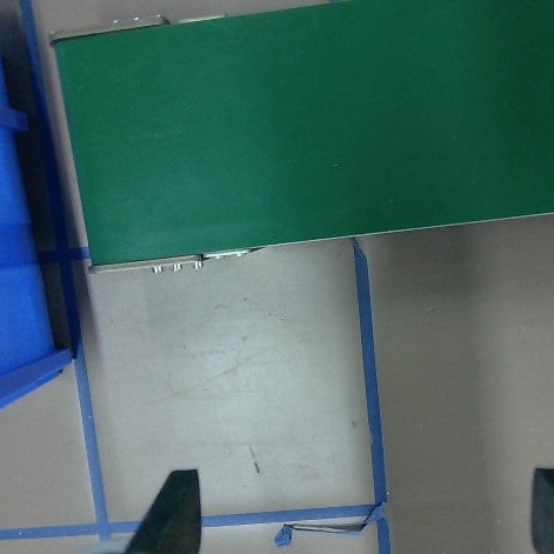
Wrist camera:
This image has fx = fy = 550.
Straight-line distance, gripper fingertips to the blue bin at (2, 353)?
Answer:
The gap is 12.8 inches.
